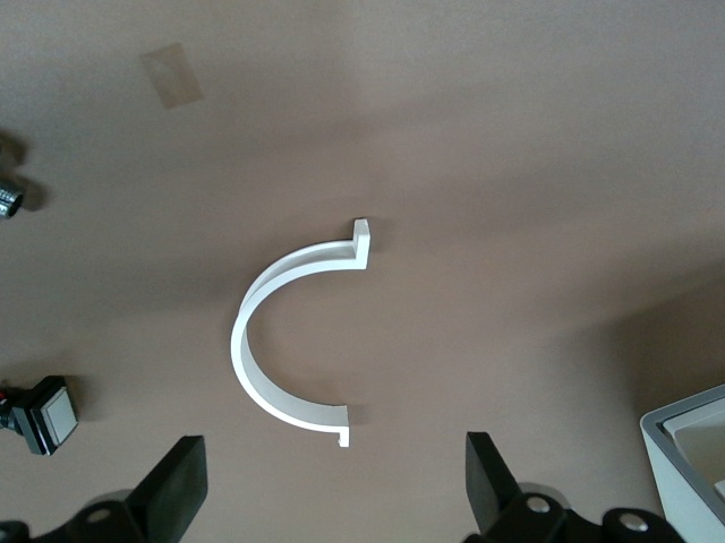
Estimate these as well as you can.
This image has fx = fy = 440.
The spot at 689,522 and the spot at 488,132: which is further from the camera?

The spot at 689,522 is farther.

The spot at 429,442 and the spot at 88,397: which is further from the camera?

The spot at 429,442 is farther.

The spot at 16,391 and the spot at 443,511: which is further from the camera?

The spot at 443,511 is farther.

How far away from the viewer does the spot at 687,278 sit? A rough figure will do.

35 cm.

How far are the spot at 88,397 and the spot at 689,522 from each other? A rough figure will do.

Around 55 cm, point to point.

Find the distance between the spot at 687,278 and the spot at 429,442. A rough figure will do.

About 26 cm, straight-line.

